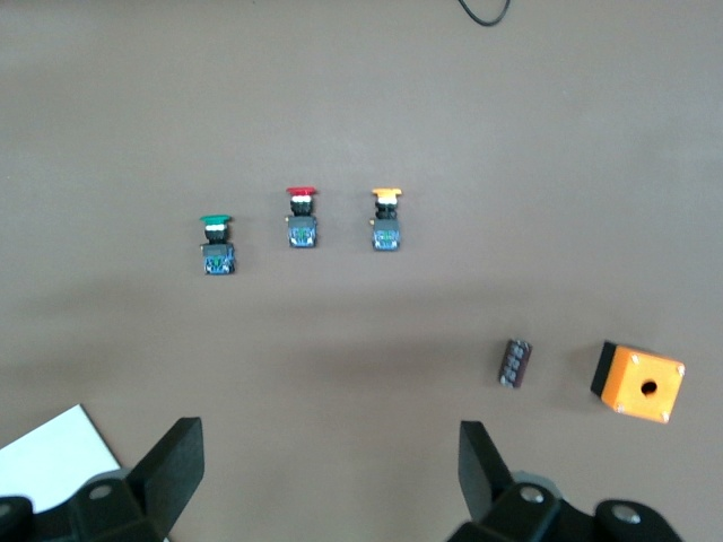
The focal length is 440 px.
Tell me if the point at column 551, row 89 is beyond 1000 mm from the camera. Nope.
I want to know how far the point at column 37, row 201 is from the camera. 610 mm.
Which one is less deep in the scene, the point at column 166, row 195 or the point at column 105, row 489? The point at column 105, row 489.
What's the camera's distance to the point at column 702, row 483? 633 mm.
